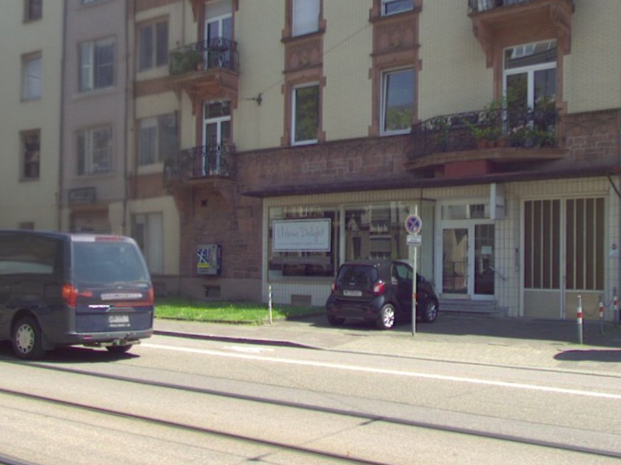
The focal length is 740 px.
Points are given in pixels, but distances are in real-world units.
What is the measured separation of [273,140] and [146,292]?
47.6 feet

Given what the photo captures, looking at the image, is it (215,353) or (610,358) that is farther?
(610,358)

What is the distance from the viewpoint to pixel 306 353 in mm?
11390

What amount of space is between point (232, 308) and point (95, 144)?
14806 mm

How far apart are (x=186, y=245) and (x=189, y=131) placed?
16.5 m

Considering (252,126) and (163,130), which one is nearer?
(252,126)

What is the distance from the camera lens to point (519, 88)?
67.6ft

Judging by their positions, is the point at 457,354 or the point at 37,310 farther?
the point at 457,354

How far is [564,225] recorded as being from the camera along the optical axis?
18759 millimetres

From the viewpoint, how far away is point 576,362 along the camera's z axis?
1173 centimetres

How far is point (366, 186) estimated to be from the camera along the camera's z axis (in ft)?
72.5

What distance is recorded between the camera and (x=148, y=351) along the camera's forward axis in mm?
11060

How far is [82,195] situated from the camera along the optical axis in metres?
30.2

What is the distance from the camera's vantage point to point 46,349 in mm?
10870

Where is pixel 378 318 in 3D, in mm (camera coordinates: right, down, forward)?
(1600, 1964, 17263)

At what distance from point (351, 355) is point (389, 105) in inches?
485

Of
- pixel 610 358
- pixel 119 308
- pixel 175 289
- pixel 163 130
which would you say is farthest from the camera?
pixel 163 130

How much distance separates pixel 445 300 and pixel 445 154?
12.4 ft

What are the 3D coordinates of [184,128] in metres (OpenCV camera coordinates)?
(-4.59, -3.69, 27.14)

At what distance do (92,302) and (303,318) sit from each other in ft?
24.8

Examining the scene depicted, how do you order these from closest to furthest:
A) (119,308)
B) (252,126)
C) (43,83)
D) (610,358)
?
1. (119,308)
2. (610,358)
3. (252,126)
4. (43,83)

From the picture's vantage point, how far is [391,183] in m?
21.6

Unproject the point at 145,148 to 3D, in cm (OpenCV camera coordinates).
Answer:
(-622, -310, 2805)
